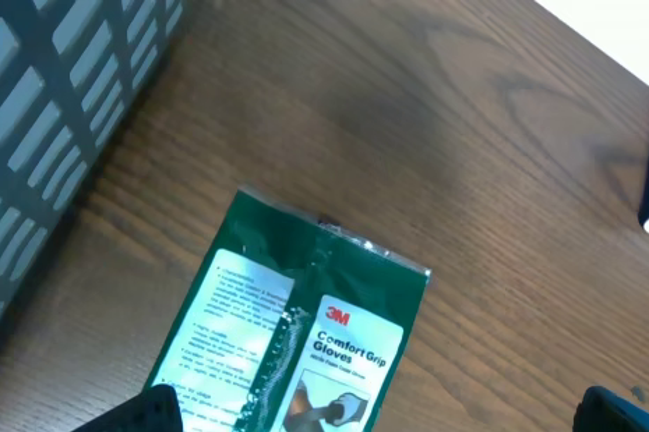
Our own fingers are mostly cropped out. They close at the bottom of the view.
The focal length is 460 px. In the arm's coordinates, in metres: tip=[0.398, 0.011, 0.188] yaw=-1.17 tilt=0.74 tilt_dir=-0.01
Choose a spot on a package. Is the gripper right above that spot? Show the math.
Package: pixel (282, 350)
Spot straight below the gripper: (265, 369)
Gap right in the image: about 0.010 m
Gap up in the image: about 0.010 m
Image right, in the arm's axes = (cos(yaw), sin(yaw)) = (cos(-1.17), sin(-1.17)) = (0.390, -0.921)
Image up, in the arm's axes = (-sin(yaw), cos(yaw)) = (0.921, 0.390)
Move = gap right * image right + gap up * image up = 0.010 * (0.390, -0.921) + 0.010 * (0.921, 0.390) = (0.013, -0.005) m
Target = tip + move = (0.398, 0.011) + (0.013, -0.005) = (0.411, 0.006) m
Distance to move = sqrt(0.013^2 + (-0.005)^2) = 0.014 m
Lined up (within 0.02 m)? 0.014 < 0.02, so yes
